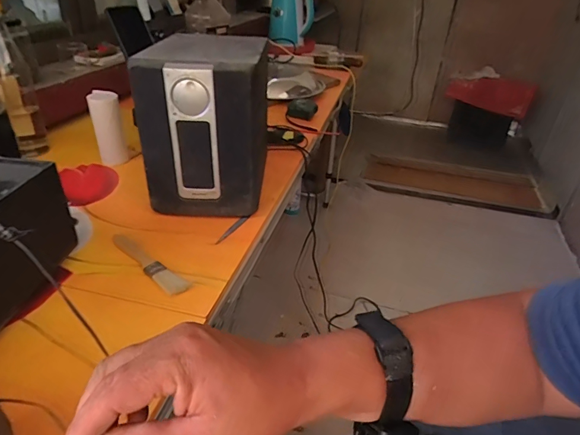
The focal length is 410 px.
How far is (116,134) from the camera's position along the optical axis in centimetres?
73.9

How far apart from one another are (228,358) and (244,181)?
379 mm

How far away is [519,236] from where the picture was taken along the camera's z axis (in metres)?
1.601

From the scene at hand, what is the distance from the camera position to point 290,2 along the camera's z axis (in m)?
1.730

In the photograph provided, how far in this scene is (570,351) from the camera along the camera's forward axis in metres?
0.265

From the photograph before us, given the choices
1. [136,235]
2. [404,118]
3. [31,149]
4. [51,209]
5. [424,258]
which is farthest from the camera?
[404,118]

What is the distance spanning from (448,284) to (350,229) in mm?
447

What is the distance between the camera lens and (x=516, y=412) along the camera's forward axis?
0.309 metres

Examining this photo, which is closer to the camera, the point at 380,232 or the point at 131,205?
the point at 131,205

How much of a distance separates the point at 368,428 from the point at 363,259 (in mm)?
1402

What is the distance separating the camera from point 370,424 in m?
0.285

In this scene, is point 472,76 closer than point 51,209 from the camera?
No

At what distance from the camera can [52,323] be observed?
1.401 feet

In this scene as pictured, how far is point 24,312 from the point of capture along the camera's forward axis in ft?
1.452

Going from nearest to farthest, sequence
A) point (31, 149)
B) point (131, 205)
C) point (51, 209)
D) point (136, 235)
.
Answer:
point (51, 209)
point (136, 235)
point (131, 205)
point (31, 149)

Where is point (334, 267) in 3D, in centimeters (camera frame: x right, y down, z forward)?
(18.0, 20.2, 163.9)

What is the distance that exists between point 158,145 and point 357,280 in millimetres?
1218

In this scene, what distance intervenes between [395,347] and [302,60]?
151.8 centimetres

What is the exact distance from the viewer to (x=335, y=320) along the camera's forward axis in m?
1.154

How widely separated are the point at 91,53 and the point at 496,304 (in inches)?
39.84

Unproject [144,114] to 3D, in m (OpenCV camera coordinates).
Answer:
(-0.191, -0.135, 0.535)

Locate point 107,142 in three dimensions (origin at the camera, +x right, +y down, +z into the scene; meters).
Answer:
(-0.333, -0.137, 0.742)

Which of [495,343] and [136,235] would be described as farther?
[136,235]
